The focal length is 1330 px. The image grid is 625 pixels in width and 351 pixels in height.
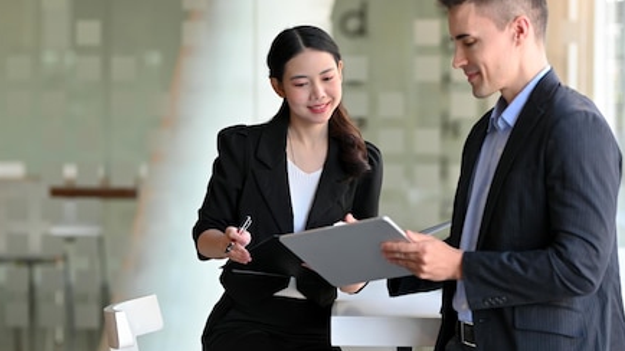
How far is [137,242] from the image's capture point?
6079 millimetres

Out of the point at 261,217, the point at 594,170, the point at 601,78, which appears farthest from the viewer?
the point at 601,78

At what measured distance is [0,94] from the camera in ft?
20.0

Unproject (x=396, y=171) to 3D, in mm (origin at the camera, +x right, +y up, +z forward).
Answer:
(377, 16, 5939)

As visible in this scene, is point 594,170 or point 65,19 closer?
point 594,170

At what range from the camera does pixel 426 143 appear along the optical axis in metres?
5.92

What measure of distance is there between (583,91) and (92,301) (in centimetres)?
241

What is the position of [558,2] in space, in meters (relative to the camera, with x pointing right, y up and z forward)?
(1.07, 0.76, 5.78)

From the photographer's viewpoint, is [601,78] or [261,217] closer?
[261,217]

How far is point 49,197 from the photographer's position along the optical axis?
608 centimetres

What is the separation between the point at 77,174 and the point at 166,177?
41 cm

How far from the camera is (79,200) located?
6076 mm

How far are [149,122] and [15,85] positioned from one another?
2.13 feet

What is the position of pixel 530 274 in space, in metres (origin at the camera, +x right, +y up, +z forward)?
(0.40, -0.18, 2.43)

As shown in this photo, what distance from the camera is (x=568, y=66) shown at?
226 inches

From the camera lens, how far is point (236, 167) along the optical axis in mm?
3398

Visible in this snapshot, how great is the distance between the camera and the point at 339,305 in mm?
2957

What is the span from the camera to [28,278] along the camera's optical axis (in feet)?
20.2

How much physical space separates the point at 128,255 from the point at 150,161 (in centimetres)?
44

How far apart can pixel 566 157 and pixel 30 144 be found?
4.07 metres

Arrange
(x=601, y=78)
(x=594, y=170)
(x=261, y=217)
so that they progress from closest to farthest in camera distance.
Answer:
(x=594, y=170), (x=261, y=217), (x=601, y=78)

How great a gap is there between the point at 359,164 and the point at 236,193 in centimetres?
32

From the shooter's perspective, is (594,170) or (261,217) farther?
(261,217)
